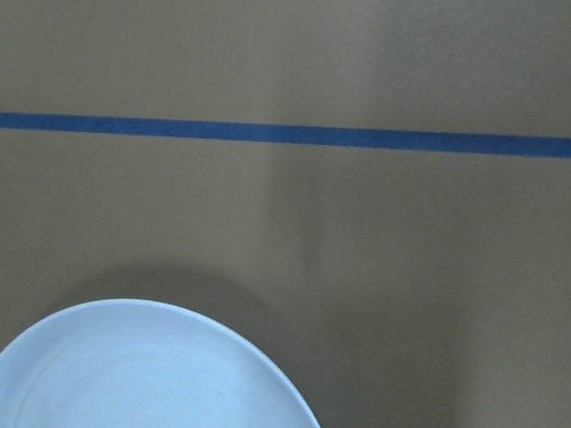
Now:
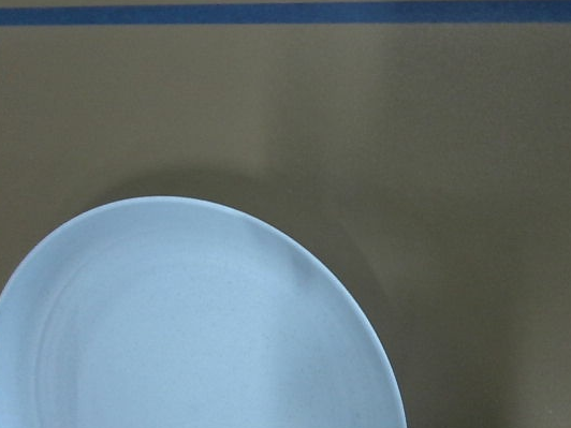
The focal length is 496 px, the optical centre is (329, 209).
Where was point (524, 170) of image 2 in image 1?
[454, 279]
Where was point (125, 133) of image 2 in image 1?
[101, 230]
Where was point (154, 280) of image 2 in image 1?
[123, 368]
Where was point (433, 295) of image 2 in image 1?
[376, 388]
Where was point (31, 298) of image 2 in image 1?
[8, 385]
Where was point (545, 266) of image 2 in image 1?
[474, 365]
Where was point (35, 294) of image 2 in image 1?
[12, 381]
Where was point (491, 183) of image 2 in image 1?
[426, 290]
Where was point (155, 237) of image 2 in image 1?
[125, 330]
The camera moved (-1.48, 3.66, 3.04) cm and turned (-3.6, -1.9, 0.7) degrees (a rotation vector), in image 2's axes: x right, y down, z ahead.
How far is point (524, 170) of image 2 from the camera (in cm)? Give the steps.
Match in image 1: (454, 279)
Lens distortion: small
Without the rotation = (454, 279) rotated by (3.6, 1.9, -0.7) degrees = (471, 246)
Disparity in y = 246 - 170 = 76 px
Pixels from centre = 246 - 209 = 37 px
Depth = (focal length · move down - pixels from centre · move ahead) / disparity = (496 · 3.66 - 37 · 3.04) / 76 = (1815.36 - 112.48) / 76 = 1702.88 / 76 = 22.4 cm
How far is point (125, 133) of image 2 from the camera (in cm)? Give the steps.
Match in image 1: (101, 230)
Lens distortion: small
Without the rotation = (101, 230) rotated by (3.6, 1.9, -0.7) degrees = (121, 201)
Disparity in y = 201 - 133 = 68 px
Pixels from centre = 201 - 209 = -8 px
Depth = (focal length · move down - pixels from centre · move ahead) / disparity = (496 · 3.66 - (-8) · 3.04) / 68 = (1815.36 - (-24.32)) / 68 = 1839.68 / 68 = 27.1 cm
